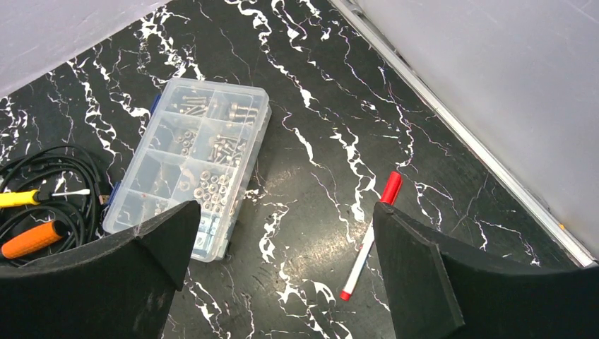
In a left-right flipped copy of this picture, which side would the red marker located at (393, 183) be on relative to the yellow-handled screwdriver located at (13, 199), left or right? Left.
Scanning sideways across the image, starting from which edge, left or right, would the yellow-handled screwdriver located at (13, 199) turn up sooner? Left.
